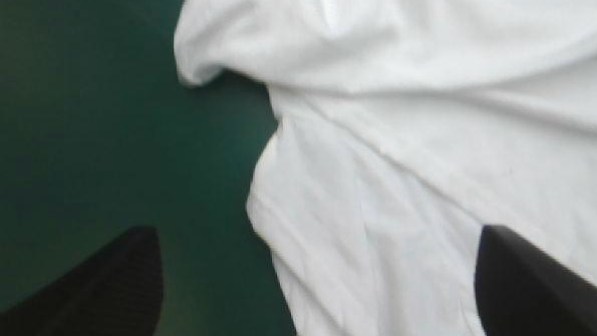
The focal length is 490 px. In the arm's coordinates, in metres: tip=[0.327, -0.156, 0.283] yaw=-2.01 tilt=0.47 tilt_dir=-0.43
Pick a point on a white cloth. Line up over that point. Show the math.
White cloth: at (454, 96)
Spot straight below the gripper: (323, 212)
Gap right in the image ≈ 0.089 m
Gap up in the image ≈ 0.073 m
Image right, in the arm's axes = (cos(yaw), sin(yaw)) = (cos(-2.01), sin(-2.01)) = (-0.425, -0.905)
Image up, in the arm's axes = (-sin(yaw), cos(yaw)) = (0.905, -0.425)
Move = gap right · image right + gap up · image up = 0.089 · (-0.425, -0.905) + 0.073 · (0.905, -0.425) = (0.028, -0.112) m
Goal = tip + move = (0.327, -0.156) + (0.028, -0.112) = (0.355, -0.268) m
Distance to move = √(0.028² + (-0.112)²) = 0.115 m
Lined up to begin with (within 0.02 m)? 0.115 ≥ 0.02, so no
